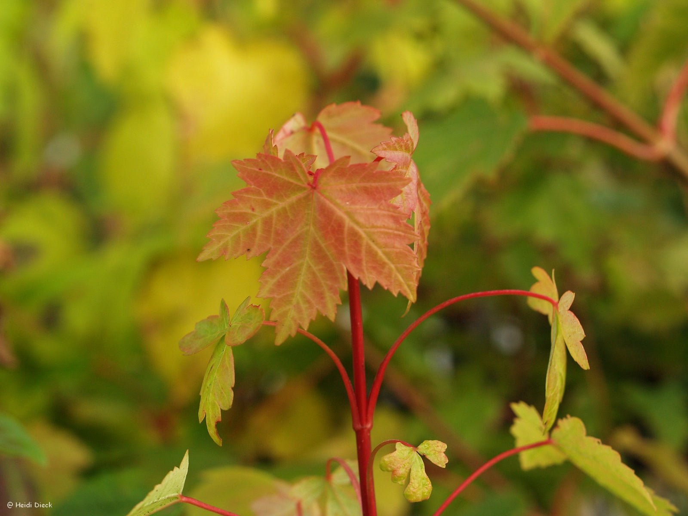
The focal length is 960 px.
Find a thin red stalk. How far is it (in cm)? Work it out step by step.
Position in the image: (425, 316)
Edges: (370, 389), (527, 290)
Size in the image = sqrt((527 - 370)^2 + (389 - 290)^2) = 186 px
Physical size: about 4.6 cm
Depth = focal length * physical size / size in the image = 960 * 4.6 / 186 = 23.7 cm
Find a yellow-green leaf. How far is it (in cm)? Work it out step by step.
Position in the image: (554, 376)
Edges: (548, 430), (557, 316)
Size in the image = sqrt((557 - 548)^2 + (430 - 316)^2) = 114 px
Physical size: about 2.8 cm
Depth = focal length * physical size / size in the image = 960 * 2.8 / 114 = 23.6 cm
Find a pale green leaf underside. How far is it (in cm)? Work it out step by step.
Position in the image: (530, 435)
Edges: (516, 403), (545, 466)
Size in the image = sqrt((545 - 516)^2 + (466 - 403)^2) = 69 px
Physical size: about 2.0 cm
Depth = focal length * physical size / size in the image = 960 * 2.0 / 69 = 27.8 cm
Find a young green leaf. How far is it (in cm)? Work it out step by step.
Position in the image: (316, 234)
Edges: (217, 222), (411, 250)
Size in the image = sqrt((411 - 217)^2 + (250 - 222)^2) = 196 px
Physical size: about 4.7 cm
Depth = focal length * physical size / size in the image = 960 * 4.7 / 196 = 23.0 cm
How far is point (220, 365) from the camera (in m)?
0.233
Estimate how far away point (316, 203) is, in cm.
23.4
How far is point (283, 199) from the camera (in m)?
0.235
